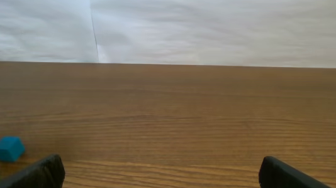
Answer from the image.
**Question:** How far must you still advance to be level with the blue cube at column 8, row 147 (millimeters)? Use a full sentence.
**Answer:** Along the gripper's pointing direction, the blue cube at column 8, row 147 lies ahead of the fingertips by 162 millimeters.

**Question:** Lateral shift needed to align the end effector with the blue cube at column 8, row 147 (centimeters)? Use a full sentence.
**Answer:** Laterally, the blue cube at column 8, row 147 lies away from the gripper tips by 23.2 centimeters left.

